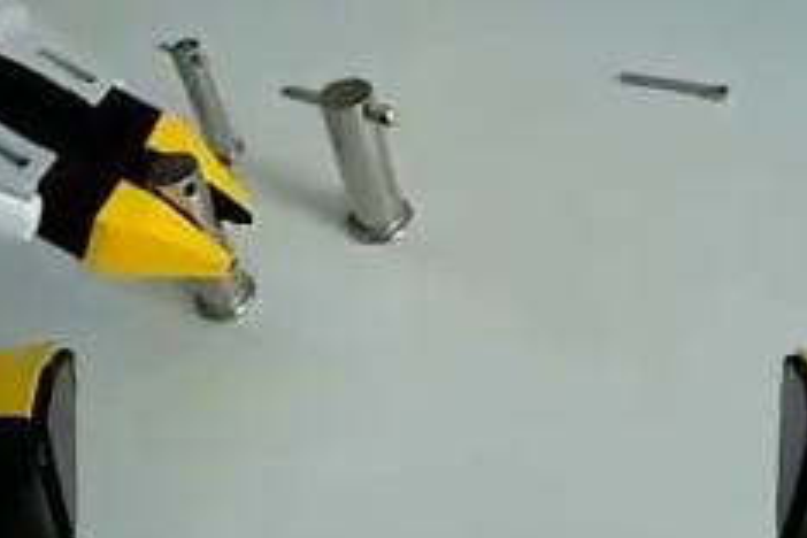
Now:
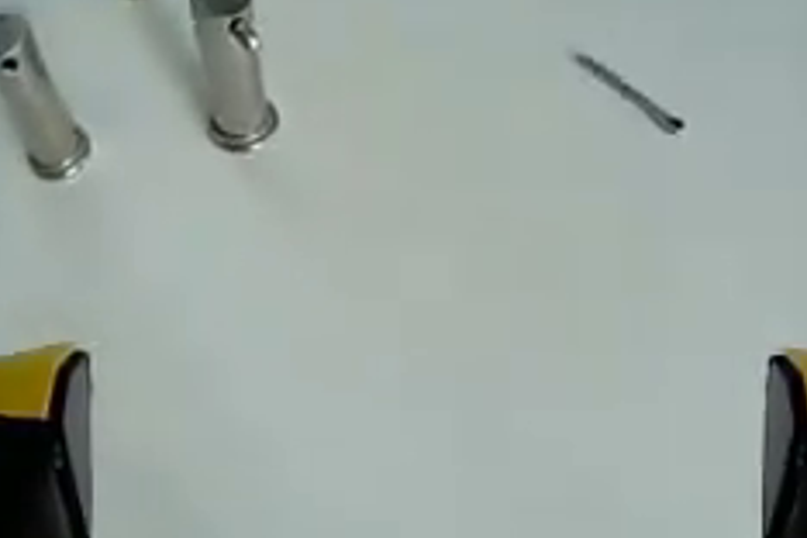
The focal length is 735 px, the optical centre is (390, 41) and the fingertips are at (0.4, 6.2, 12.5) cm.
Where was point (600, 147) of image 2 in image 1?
[673, 137]
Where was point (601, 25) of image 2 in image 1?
[629, 44]
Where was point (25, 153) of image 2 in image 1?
[193, 304]
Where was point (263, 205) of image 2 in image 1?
[431, 278]
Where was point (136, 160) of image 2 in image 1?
[302, 276]
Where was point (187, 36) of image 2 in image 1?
[310, 154]
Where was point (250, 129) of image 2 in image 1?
[390, 219]
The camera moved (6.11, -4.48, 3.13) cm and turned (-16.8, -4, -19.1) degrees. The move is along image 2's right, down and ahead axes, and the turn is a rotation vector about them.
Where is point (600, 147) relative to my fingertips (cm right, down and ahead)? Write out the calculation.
Match in image 1: (673, 137)
Lens distortion: large, but it has little effect on this depth
Corrected for the turn = (673, 137) rotated by (16.8, 4, 19.1) degrees = (716, 22)
Parallax in y = 22 − 147 = -125 px
Pixels from centre = 22 − 41 = -19 px
Depth = (focal length × move down − pixels from centre × move ahead) / parallax = (735 × (-4.48) − (-19) × 3.13) / (-125) = (-3292.8 − (-59.47)) / (-125) = -3233.33 / (-125) = 25.9 cm
Right of the camera ≈ 7.6 cm
Down from the camera ≈ 3.8 cm
Offset = (right, down, depth) − fingertips = (7.6, 3.8, 25.9) − (0.4, 6.2, 12.5) = (7.2, -2.4, 13.4) cm
Between the fingers? no
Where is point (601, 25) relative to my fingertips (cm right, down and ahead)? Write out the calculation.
Match in image 1: (629, 44)
Lens distortion: small
Corrected for the turn = (629, 44) rotated by (16.8, 4, 19.1) degrees = (716, -83)
Parallax in x = 716 − 601 = 115 px
Pixels from centre = 716 − 390 = 326 px
Depth = (focal length × move right − pixels from centre × move ahead) / parallax = (735 × 6.11 − 326 × 3.13) / 115 = (4490.85 − 1020.38) / 115 = 3470.47 / 115 = 30.2 cm
Right of the camera ≈ 8.9 cm
Down from the camera ≈ -0.7 cm
Offset = (right, down, depth) − fingertips = (8.9, -0.7, 30.2) − (0.4, 6.2, 12.5) = (8.5, -6.9, 17.7) cm
Between the fingers? no
